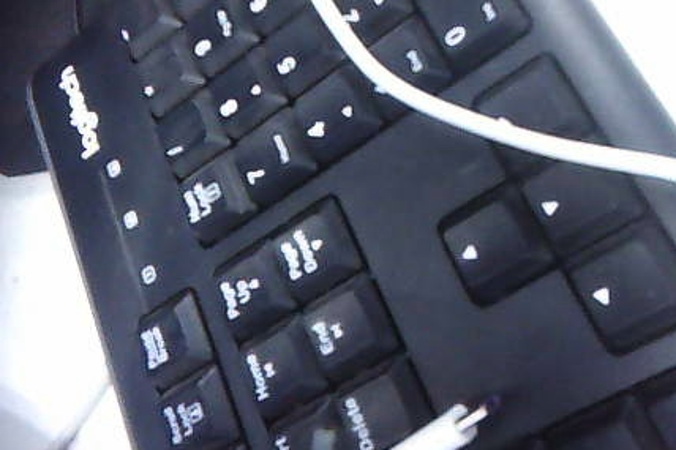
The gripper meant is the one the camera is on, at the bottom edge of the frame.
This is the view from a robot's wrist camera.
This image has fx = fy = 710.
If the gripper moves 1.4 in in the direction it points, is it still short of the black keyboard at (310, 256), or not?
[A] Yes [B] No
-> [A]
